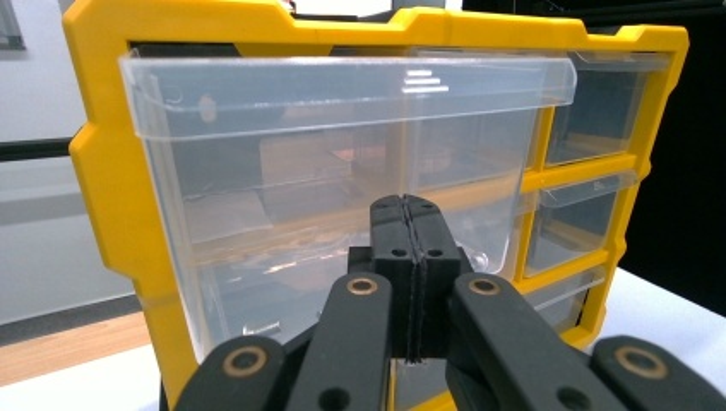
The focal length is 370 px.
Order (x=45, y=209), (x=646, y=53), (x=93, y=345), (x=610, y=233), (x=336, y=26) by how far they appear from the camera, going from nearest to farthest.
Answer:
(x=336, y=26) → (x=646, y=53) → (x=610, y=233) → (x=93, y=345) → (x=45, y=209)

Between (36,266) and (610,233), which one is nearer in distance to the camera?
(610,233)

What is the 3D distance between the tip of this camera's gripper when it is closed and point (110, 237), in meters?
0.110

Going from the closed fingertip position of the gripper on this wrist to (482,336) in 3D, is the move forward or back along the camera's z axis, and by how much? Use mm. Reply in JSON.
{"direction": "back", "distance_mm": 51}

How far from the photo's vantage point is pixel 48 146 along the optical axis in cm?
84.7

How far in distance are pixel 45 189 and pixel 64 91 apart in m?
0.305

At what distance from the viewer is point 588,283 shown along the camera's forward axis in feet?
1.134

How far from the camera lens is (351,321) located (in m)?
0.064

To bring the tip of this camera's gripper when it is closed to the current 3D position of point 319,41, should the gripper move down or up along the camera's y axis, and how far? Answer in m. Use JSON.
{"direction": "up", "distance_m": 0.076}

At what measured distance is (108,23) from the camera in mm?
121

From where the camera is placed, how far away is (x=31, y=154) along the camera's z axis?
33.02 inches

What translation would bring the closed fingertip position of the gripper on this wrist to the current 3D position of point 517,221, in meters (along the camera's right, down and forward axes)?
(0.106, 0.005, 0.165)

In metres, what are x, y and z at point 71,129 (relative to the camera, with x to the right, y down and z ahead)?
(-0.842, -0.220, 1.059)

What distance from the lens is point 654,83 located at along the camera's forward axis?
0.961 ft

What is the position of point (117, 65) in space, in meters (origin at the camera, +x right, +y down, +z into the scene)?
(-0.084, -0.047, 0.125)

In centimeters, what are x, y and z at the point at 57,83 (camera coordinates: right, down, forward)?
(-83.8, -33.5, 100.7)

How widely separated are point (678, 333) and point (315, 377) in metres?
0.530

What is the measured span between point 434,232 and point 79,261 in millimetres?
1471

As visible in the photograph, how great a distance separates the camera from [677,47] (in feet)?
0.916

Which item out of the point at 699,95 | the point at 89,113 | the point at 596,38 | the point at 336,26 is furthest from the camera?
the point at 699,95

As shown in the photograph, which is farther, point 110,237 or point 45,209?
point 45,209

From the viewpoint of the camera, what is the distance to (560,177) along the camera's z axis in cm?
27.7

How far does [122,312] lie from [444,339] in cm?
147.9

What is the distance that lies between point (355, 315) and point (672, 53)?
349 millimetres

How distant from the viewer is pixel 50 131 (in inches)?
40.88

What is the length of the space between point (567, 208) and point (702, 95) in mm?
581

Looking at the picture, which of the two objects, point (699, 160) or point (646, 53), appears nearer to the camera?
point (646, 53)
